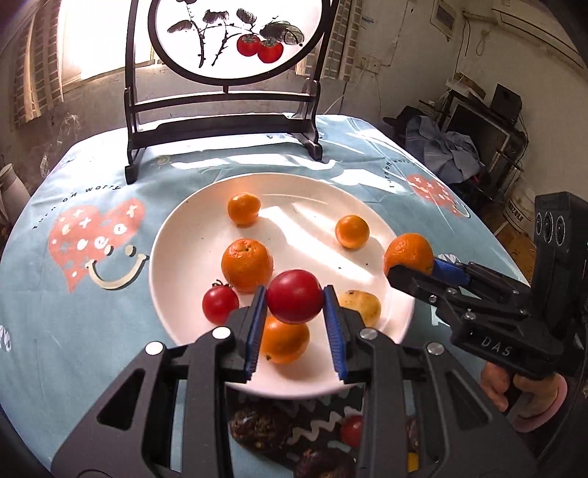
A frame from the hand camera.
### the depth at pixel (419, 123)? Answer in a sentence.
The z-distance from the camera to pixel (419, 123) is 0.940 meters.

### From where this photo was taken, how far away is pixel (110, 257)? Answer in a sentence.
In this image, the depth of pixel (110, 257) is roughly 0.186 meters.

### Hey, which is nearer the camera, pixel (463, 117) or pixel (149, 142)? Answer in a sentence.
Checking pixel (463, 117) against pixel (149, 142), the one with less depth is pixel (149, 142).

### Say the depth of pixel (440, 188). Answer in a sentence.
Seen from the camera, pixel (440, 188) lies at a depth of 0.434 meters.

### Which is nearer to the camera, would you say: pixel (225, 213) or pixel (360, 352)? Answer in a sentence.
Of pixel (225, 213) and pixel (360, 352), the lower depth value goes to pixel (360, 352).

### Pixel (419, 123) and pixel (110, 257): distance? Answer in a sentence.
Between pixel (419, 123) and pixel (110, 257), the distance is 1.284 meters.

